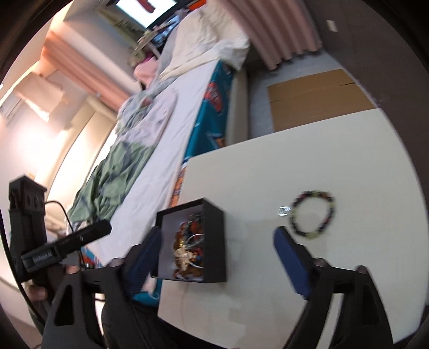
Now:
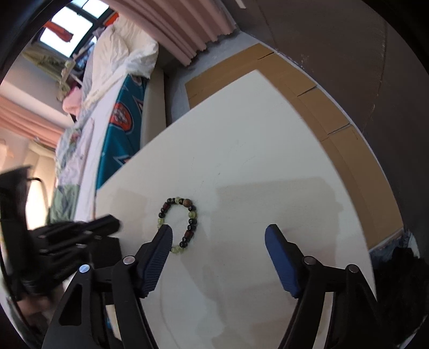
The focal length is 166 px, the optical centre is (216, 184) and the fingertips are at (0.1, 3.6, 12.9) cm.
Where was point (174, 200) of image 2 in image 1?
[312, 192]
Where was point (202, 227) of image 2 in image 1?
[341, 218]
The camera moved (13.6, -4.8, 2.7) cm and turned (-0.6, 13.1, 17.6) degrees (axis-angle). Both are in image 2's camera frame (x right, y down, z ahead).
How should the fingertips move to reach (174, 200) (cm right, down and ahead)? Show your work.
Match in image 1: (312, 192)
Lens distortion: too large to triangulate
Depth by eye ~ 19.2 cm
Right of the camera ~ -5.0 cm
Down from the camera ~ 1.8 cm
Offset = (right, down, depth) - fingertips = (-5.0, 1.8, 19.2) - (0.1, 3.6, 12.9) = (-5.1, -1.8, 6.3) cm
Between the fingers? no
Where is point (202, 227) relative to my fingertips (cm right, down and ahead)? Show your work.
Match in image 1: (341, 218)
Lens distortion: too large to triangulate
Depth by eye ~ 16.8 cm
Right of the camera = (x - centre x) * depth / focal length = (202 - 216) * 16.8 / 166 = -1.4 cm
Down from the camera = (y - centre y) * depth / focal length = (227 - 184) * 16.8 / 166 = 4.4 cm
Offset = (right, down, depth) - fingertips = (-1.4, 4.4, 16.8) - (0.1, 3.6, 12.9) = (-1.5, 0.8, 3.9) cm
Between the fingers? no
